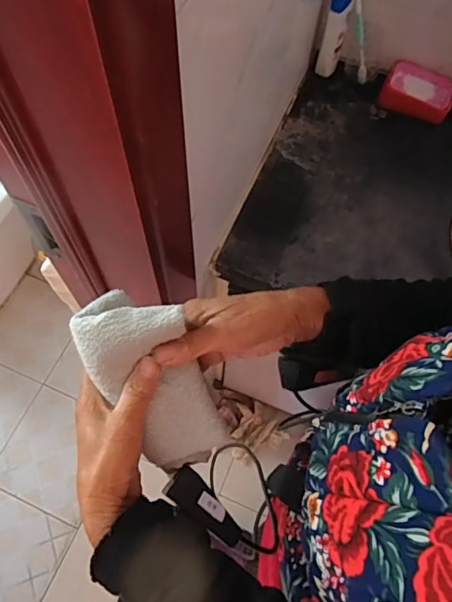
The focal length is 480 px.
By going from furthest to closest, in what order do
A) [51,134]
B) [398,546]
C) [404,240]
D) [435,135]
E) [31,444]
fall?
[31,444] > [435,135] > [404,240] > [51,134] > [398,546]

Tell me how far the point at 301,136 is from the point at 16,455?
1133 mm

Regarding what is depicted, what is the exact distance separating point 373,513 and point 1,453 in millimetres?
1334

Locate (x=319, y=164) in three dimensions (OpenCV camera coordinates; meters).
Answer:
(0.160, -0.235, 0.826)

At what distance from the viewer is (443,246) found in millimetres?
765

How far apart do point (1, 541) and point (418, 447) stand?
1353 mm

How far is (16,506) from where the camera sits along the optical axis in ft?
4.22

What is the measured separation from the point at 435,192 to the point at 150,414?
2.166 ft

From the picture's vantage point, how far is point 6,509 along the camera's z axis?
50.61 inches

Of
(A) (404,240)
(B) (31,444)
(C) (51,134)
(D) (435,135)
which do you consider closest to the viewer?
(C) (51,134)

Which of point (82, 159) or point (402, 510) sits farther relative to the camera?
point (82, 159)

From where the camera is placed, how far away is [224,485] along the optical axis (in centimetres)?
134.0

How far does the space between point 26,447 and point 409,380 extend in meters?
1.33

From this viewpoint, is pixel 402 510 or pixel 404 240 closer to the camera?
pixel 402 510

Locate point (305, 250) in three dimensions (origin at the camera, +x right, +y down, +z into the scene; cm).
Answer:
(12.3, -7.8, 74.5)

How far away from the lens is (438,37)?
853mm

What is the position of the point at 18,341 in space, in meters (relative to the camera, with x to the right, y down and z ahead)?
(-0.647, 0.125, 1.485)

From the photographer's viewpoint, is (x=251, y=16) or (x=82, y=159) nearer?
(x=82, y=159)

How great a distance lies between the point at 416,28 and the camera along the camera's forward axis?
2.786 feet

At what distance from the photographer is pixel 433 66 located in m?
0.89

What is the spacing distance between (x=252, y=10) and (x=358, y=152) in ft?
1.09

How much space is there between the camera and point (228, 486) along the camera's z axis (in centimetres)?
134.0

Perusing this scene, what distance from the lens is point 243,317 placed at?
0.38 metres
